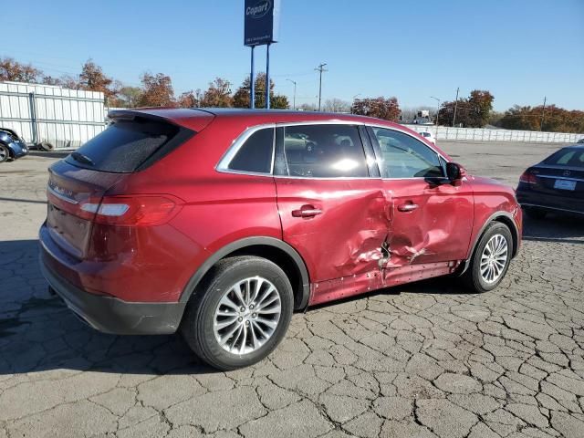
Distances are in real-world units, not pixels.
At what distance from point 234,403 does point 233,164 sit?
1.53m

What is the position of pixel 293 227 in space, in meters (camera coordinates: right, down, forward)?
(0.01, 0.06, 3.29)

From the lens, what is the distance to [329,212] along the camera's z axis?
3494mm

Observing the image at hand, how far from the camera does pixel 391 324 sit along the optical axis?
405 cm

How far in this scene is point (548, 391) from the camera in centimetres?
311

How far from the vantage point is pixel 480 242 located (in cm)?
473

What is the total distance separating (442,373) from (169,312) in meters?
1.93

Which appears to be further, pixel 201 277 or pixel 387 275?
pixel 387 275

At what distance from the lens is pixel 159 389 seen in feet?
9.80

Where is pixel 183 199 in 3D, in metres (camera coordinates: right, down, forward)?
(-0.66, -0.12, 2.85)

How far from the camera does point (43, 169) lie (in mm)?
13938

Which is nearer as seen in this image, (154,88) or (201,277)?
(201,277)

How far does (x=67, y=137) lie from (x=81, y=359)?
19.2m

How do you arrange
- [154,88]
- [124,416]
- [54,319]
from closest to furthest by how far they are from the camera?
[124,416] < [54,319] < [154,88]

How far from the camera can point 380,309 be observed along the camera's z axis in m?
4.37

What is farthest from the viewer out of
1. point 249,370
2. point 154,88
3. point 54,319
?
point 154,88

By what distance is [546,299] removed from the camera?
4.79 m

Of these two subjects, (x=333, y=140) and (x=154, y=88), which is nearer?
(x=333, y=140)

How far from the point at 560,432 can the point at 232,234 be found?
226cm

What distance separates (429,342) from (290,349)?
113 cm

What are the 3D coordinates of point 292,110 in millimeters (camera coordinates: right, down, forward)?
(4, -857, 3693)

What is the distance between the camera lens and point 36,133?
19109 mm

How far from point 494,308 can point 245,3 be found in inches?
671
